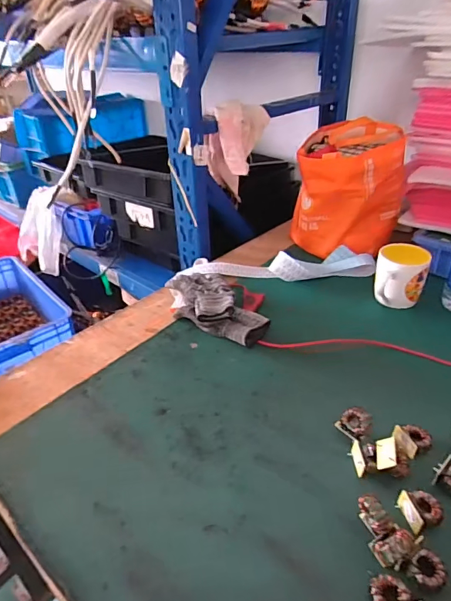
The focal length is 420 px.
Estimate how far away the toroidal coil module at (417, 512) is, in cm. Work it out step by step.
Opposite edges: (402, 490), (427, 528)
Real size ≈ 4.7 cm
Size in the image = √((427 - 402)² + (528 - 490)²) = 45 px
Depth = focal length · real size / size in the image = 420 · 4.7 / 45 = 43.9 cm
